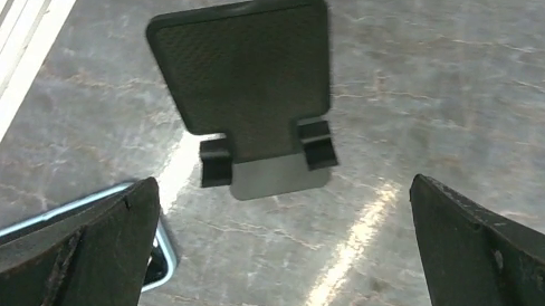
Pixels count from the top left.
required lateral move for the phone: left
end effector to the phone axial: 0.045 meters
